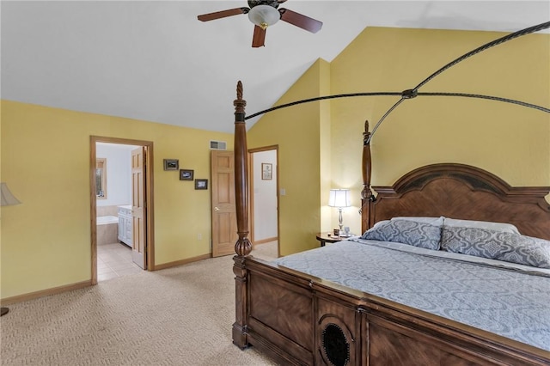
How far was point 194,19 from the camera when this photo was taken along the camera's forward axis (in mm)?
2973

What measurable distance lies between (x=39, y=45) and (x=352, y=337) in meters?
3.84

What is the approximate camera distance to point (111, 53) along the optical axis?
306 cm

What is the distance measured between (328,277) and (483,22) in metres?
3.10

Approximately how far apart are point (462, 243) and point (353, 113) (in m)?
2.33

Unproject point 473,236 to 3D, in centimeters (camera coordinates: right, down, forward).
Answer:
(175, 47, 237)

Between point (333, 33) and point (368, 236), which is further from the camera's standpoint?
point (333, 33)

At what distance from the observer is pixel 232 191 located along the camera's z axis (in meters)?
5.34

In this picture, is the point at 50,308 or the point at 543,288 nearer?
the point at 543,288

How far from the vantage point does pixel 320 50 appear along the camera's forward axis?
13.2 feet

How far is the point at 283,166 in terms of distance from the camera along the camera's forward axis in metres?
4.71

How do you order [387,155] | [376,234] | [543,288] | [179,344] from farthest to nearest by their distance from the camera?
[387,155] → [376,234] → [179,344] → [543,288]

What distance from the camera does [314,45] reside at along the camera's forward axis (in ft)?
12.8

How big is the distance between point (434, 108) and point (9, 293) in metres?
5.54

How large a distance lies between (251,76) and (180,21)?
1.34m

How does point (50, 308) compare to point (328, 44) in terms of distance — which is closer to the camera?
point (50, 308)

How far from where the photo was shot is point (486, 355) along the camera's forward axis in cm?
104

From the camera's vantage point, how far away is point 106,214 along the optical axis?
23.7 ft

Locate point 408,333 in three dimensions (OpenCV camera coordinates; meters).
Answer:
(0.63, 0.71, 1.27)

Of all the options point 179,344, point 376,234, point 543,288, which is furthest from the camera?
point 376,234

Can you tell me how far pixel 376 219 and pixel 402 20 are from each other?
2552mm

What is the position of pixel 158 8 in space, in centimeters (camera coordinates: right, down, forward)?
(-118, -178, 273)

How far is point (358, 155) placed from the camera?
3.94 meters
